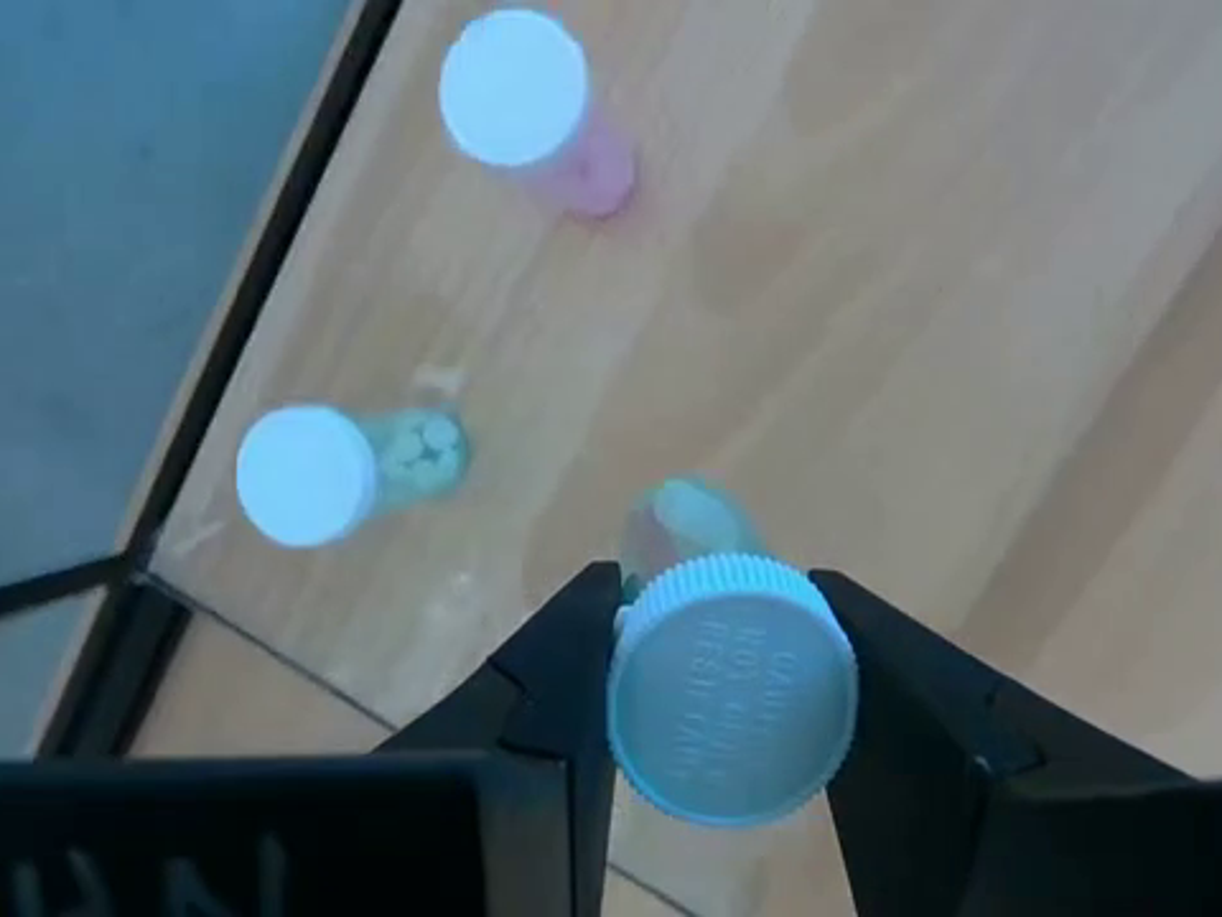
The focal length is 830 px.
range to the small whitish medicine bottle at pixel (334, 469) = 0.153 metres.
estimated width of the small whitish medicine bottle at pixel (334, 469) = 0.022 metres.
